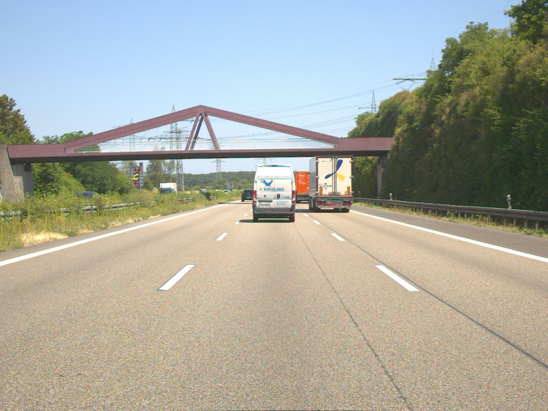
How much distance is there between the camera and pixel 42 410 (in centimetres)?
812

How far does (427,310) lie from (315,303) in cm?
163

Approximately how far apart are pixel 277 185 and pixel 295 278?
113 feet

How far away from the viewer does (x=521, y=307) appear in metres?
15.5

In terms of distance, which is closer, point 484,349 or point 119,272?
point 484,349

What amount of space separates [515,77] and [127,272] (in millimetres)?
48276

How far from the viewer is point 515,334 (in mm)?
12438

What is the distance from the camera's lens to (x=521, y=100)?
64.7 m

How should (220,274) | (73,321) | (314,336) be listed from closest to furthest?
(314,336) → (73,321) → (220,274)

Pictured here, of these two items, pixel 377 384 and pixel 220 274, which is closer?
pixel 377 384

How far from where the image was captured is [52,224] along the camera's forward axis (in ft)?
122

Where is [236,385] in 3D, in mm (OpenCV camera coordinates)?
(-291, 1385, 9081)

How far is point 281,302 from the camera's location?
616 inches

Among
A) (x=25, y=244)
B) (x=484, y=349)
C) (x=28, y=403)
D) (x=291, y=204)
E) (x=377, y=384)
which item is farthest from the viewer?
(x=291, y=204)

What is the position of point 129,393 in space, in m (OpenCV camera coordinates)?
(-1.07, 1.39, 8.76)

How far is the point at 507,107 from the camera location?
64.7 metres

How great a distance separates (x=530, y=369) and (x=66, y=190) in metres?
38.7

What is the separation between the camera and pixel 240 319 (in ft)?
44.7

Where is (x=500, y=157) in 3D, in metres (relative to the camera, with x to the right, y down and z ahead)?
(12.91, -2.71, 66.83)

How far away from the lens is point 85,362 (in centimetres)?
1017

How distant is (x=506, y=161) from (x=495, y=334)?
175ft

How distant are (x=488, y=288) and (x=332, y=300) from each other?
10.8 ft

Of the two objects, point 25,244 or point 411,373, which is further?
point 25,244
